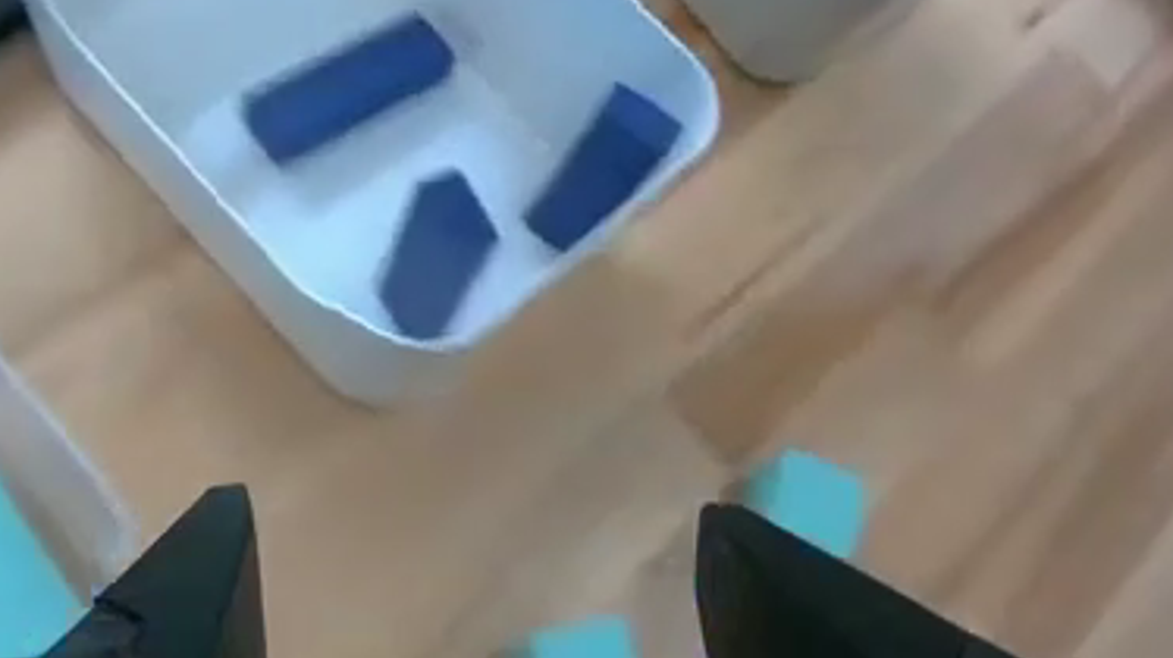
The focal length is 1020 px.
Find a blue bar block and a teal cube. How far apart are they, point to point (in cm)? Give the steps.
Blue bar block: at (393, 67), depth ≈ 35.8 cm
Teal cube: at (804, 493), depth ≈ 32.9 cm
Offset across the image ≈ 20.0 cm
Depth offset = 35.8 - 32.9 = 2.9 cm
Straight-line distance = √(offset across the image² + depth offset²) = √(20.0² + 2.9²) = 20.2 cm
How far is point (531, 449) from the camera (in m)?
0.344
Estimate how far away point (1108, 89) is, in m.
0.473
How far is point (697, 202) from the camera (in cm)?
39.5
